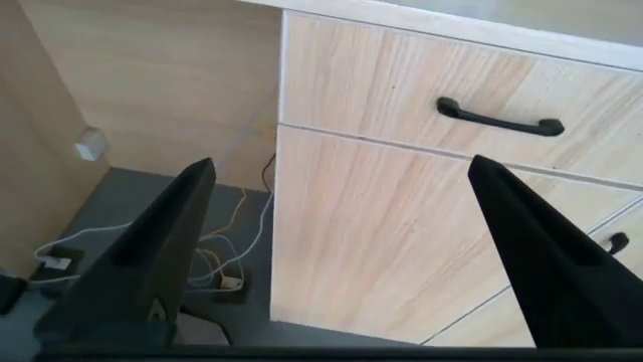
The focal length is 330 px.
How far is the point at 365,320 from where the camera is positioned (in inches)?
36.13

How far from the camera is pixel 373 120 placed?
0.356 m

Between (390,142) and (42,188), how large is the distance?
1086 millimetres

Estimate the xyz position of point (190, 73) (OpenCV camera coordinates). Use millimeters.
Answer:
(-342, -274, 857)

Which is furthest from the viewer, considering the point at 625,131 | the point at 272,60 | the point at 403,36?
the point at 272,60

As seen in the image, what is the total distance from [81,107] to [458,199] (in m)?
1.107

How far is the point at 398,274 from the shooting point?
2.248ft

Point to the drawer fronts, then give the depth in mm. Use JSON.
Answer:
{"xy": [422, 201], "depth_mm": 475}

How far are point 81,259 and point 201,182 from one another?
118.7 centimetres

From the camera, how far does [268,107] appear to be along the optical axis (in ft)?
2.988

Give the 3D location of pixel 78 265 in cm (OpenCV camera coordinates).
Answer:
(-75.2, 26.9, 101.3)

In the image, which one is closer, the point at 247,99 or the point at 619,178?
the point at 619,178

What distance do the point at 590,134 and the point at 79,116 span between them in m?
1.270

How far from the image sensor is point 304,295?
2.668 feet

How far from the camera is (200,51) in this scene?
0.802m

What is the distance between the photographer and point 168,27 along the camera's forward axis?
2.504 feet

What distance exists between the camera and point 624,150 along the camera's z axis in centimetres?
36.2

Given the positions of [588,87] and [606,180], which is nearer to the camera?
[588,87]
